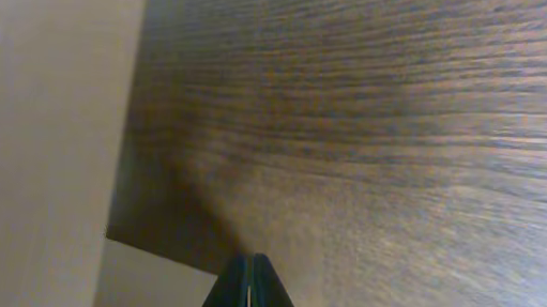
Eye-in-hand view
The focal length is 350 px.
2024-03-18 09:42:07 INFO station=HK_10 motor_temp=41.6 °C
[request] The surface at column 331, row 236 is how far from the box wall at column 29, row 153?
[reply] ~11.3 cm.
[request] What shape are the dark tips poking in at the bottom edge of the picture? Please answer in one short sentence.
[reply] They are narrow and taper towards their ends.
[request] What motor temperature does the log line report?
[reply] 41.6 °C
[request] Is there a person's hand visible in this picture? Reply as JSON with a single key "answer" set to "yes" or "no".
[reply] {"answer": "no"}
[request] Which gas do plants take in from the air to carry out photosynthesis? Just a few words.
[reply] Carbon dioxide
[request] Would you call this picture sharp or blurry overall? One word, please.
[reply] Blurry
